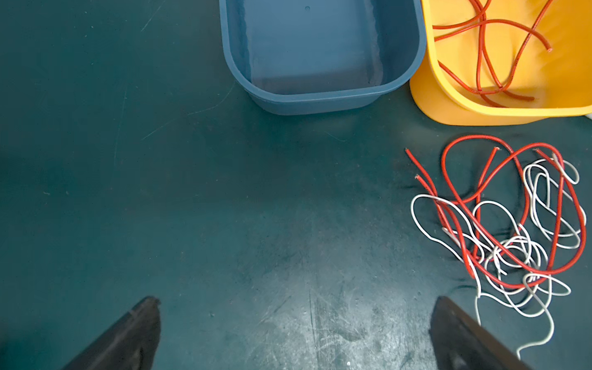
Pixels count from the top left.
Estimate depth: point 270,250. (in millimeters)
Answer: 256
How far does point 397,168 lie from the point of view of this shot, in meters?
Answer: 0.269
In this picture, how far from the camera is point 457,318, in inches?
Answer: 3.4
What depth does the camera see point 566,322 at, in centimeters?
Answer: 26.0
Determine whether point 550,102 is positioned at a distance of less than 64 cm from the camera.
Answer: yes
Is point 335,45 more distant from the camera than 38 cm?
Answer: no
